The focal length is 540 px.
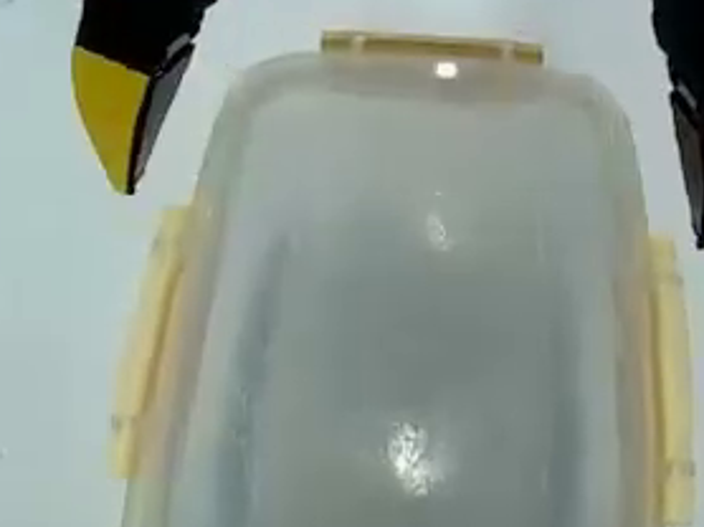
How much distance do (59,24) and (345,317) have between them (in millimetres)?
293

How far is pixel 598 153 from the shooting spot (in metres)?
0.206

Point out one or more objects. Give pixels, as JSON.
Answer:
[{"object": "clear plastic container", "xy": [398, 393]}]

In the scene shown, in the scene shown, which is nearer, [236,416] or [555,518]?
[555,518]

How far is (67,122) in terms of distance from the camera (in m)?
0.246

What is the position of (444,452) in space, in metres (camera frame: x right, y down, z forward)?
(0.027, 0.056, 0.150)

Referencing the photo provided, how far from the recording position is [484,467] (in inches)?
5.79

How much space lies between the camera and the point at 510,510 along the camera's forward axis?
0.140 m

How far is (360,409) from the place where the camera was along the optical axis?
160 millimetres

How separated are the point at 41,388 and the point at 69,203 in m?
0.084

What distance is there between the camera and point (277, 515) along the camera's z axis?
0.148m

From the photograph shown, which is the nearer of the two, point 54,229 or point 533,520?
point 533,520

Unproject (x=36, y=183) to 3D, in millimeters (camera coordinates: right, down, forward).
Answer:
(-156, -43, 230)

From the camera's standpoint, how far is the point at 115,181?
132 mm

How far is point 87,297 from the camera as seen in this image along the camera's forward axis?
19.8cm

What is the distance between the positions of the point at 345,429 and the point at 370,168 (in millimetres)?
102

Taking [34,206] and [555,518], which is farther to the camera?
[34,206]

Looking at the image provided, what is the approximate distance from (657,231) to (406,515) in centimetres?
14.4
